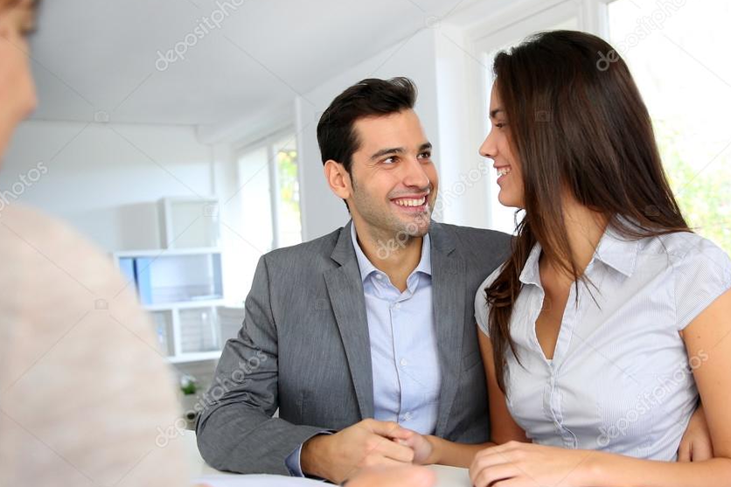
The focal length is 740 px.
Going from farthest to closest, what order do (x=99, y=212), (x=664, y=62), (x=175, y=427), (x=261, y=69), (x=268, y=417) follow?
(x=99, y=212), (x=261, y=69), (x=664, y=62), (x=268, y=417), (x=175, y=427)

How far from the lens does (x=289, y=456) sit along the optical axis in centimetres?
180

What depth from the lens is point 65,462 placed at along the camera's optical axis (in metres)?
0.42

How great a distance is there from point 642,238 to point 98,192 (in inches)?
313

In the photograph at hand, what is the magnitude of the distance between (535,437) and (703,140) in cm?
237

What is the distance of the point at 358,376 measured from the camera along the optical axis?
2178 millimetres

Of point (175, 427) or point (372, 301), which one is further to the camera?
point (372, 301)

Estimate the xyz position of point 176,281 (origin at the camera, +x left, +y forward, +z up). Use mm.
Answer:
(2169, 8585, -432)

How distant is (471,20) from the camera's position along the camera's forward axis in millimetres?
5107

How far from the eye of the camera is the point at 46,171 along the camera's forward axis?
29.3 feet

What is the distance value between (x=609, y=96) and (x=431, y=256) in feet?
2.65

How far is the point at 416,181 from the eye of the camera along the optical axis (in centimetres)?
267

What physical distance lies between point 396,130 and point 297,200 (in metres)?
5.20

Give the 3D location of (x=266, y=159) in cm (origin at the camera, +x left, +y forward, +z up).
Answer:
(112, 850, 95)

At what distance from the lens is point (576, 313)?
68.9 inches

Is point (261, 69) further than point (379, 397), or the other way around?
point (261, 69)

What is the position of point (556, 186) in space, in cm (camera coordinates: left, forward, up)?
(-46, 179, 14)

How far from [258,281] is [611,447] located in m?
1.18

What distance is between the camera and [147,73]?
6346mm

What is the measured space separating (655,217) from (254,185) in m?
7.49

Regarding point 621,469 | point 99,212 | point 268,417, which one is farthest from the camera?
point 99,212

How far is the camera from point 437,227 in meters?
2.47

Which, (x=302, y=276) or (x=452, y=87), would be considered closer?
(x=302, y=276)
